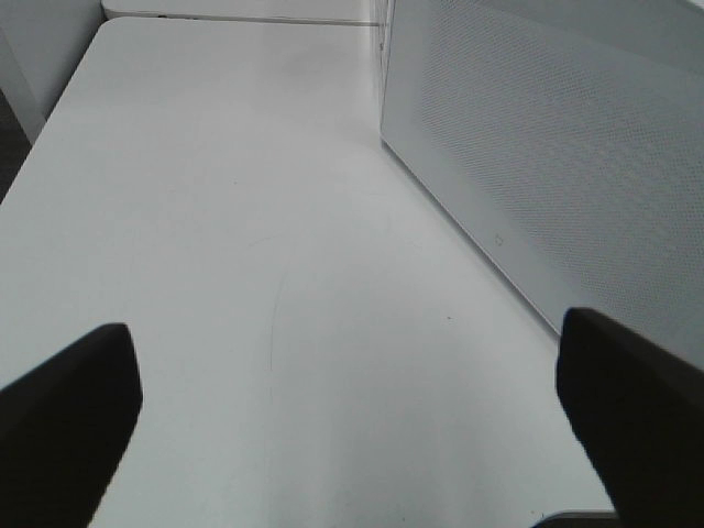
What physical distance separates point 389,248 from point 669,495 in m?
0.390

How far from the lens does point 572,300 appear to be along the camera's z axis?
38.6 cm

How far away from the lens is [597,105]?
0.310 meters

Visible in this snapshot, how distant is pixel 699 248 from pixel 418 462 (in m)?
0.209

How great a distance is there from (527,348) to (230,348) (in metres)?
0.225

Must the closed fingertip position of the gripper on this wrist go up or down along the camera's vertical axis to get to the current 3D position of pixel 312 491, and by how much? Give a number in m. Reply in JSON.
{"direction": "down", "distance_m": 0.126}

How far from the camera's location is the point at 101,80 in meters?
0.627

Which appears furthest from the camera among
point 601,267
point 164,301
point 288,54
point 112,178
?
point 288,54

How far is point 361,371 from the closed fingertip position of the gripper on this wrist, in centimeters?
28.5

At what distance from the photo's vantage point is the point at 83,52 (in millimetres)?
682

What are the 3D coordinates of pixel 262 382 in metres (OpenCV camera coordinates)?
(-0.063, 0.102, 0.390)

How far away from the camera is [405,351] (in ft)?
1.344

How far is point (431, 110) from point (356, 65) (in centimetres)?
23.1

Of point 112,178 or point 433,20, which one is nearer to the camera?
point 433,20

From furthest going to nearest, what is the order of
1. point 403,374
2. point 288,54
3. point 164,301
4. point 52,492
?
1. point 288,54
2. point 164,301
3. point 403,374
4. point 52,492

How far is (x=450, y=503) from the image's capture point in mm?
342

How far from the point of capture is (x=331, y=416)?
376mm

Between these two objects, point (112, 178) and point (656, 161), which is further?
point (112, 178)

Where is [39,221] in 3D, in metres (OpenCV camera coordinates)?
(-0.275, -0.016, 0.484)

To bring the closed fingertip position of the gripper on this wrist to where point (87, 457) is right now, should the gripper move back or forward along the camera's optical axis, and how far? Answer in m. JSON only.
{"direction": "back", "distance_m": 0.021}

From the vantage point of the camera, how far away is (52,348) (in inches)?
15.88

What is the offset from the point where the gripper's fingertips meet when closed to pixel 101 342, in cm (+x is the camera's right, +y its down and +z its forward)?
(-4.8, -1.2, -1.5)

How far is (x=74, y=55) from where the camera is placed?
66.0cm

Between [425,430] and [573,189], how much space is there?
0.614 feet

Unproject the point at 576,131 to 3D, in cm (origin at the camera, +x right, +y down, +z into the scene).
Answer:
(13.7, -6.5, 33.0)

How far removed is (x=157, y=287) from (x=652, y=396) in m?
0.406

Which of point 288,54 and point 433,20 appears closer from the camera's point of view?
point 433,20
